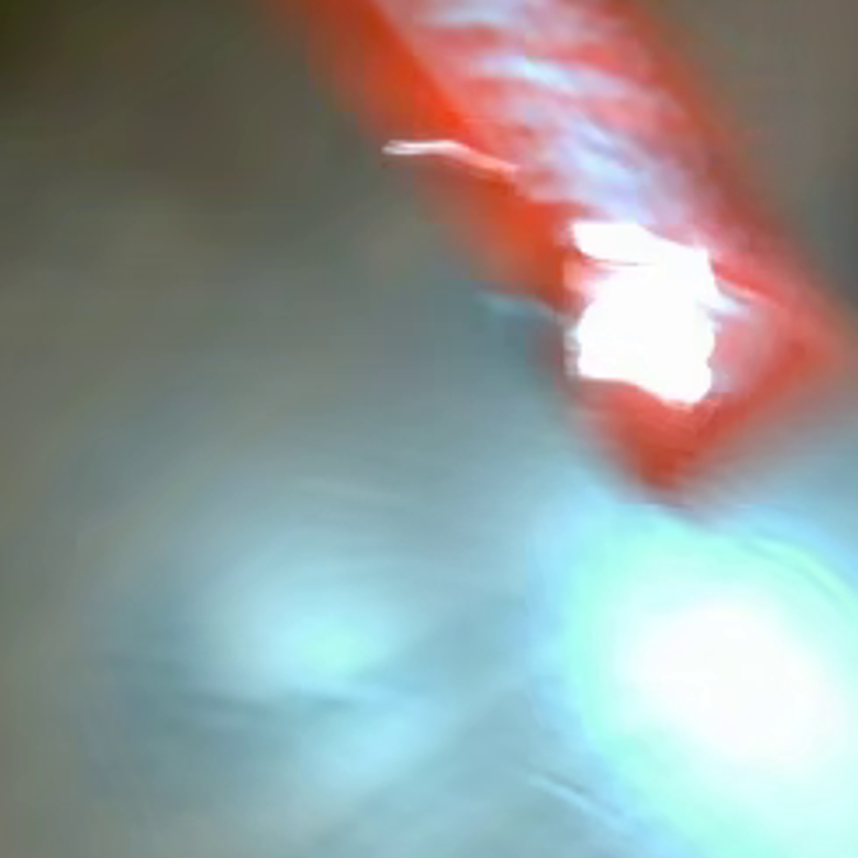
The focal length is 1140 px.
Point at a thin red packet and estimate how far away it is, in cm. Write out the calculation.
Position in the image: (516, 78)
Opposite edges: (464, 222), (677, 63)
Apparent size = √((677 - 464)² + (222 - 63)²) = 266 px
Actual size ≈ 3.1 cm
Distance from the camera = focal length × actual size / apparent size = 1140 × 3.1 / 266 = 13.3 cm
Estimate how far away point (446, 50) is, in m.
0.137
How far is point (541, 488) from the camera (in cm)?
16.1
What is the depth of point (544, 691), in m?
0.175
